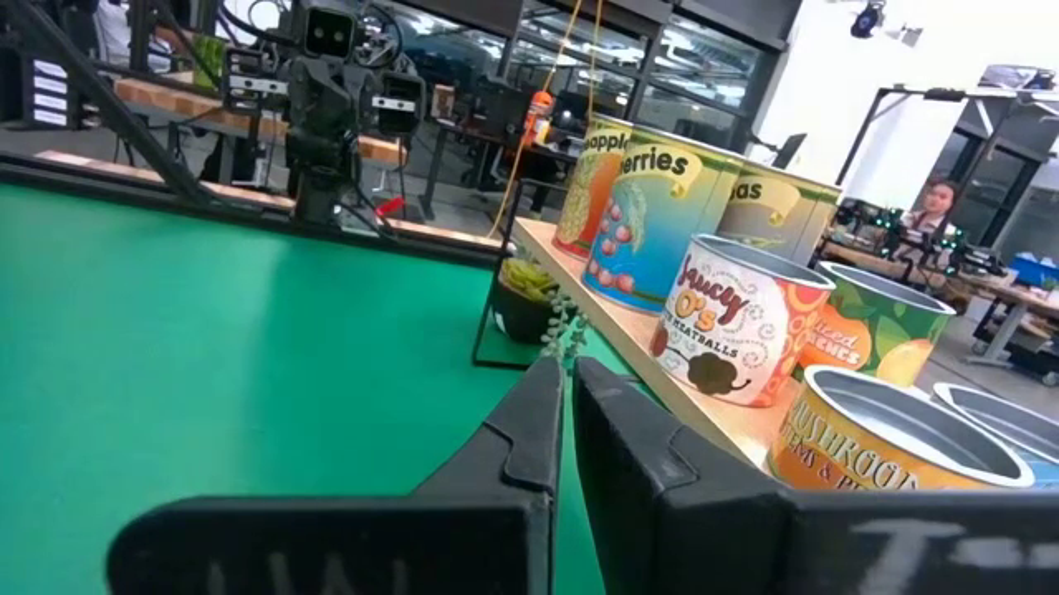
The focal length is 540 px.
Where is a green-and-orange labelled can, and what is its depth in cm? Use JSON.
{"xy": [598, 166], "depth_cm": 37.8}
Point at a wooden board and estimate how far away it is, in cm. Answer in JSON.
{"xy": [740, 428], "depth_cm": 21.0}
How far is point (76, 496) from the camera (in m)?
0.275
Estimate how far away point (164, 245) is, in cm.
57.6
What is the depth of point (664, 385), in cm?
24.3
